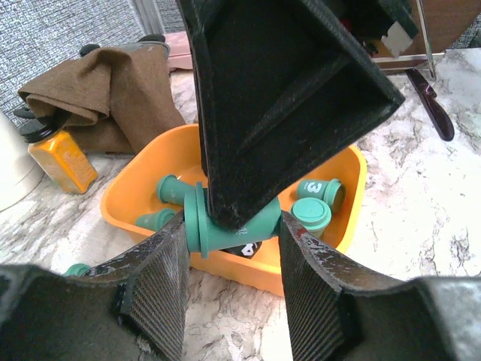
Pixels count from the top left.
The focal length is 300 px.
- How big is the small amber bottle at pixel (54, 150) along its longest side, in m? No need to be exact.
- Roughly 0.10 m.
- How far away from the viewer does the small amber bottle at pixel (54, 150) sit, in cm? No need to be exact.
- Around 37 cm.
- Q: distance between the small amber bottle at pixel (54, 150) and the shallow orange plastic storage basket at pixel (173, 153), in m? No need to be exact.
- Estimated: 0.15 m.
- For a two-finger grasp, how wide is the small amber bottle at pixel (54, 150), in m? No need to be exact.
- Best guess: 0.06 m.
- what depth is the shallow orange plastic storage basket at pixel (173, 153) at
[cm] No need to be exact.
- Roughly 38 cm.
